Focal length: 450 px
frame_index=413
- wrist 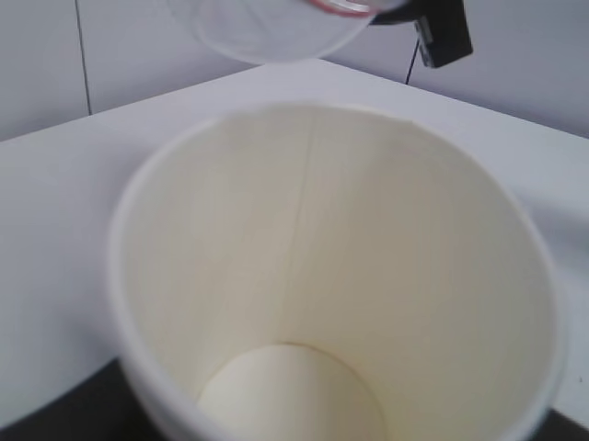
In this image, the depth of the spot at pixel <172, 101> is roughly 490mm.
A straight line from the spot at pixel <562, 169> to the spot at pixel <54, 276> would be 473mm long.
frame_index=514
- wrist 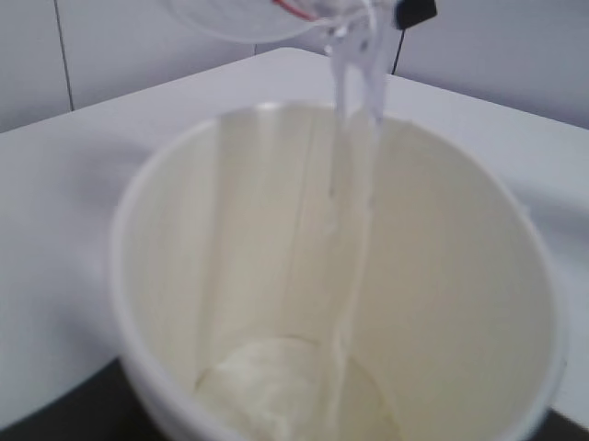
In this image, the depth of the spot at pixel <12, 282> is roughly 235mm.
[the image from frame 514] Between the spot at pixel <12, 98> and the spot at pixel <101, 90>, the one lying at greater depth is the spot at pixel <101, 90>.
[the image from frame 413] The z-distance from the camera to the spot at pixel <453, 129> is 538mm.
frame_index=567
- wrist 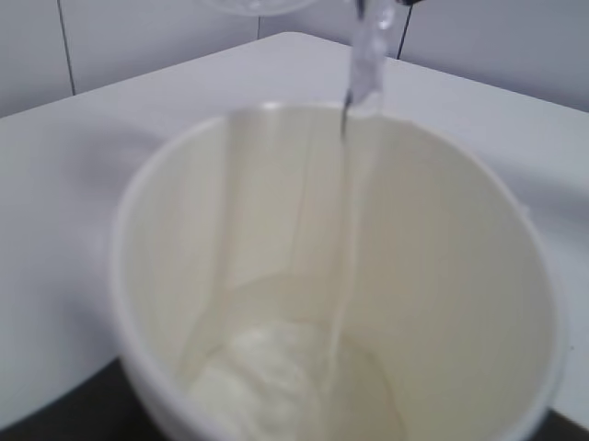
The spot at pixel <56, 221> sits 267mm from the camera.
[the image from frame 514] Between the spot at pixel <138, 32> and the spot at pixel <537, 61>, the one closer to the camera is the spot at pixel <138, 32>.
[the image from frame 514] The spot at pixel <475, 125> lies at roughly 532mm from the camera.
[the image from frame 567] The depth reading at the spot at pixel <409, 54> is 655mm.
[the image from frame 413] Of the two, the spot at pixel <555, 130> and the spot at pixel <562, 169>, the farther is the spot at pixel <555, 130>.
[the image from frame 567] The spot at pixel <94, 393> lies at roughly 76mm from the camera.
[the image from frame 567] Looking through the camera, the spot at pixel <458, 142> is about 438mm away.
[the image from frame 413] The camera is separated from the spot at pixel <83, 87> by 424mm.
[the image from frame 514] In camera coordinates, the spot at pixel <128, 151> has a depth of 372mm.
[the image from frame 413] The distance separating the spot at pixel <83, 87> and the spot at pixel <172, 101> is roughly 92mm.
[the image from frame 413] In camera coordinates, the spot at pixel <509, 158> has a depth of 479mm.
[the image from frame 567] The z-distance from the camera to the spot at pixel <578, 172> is 412mm.
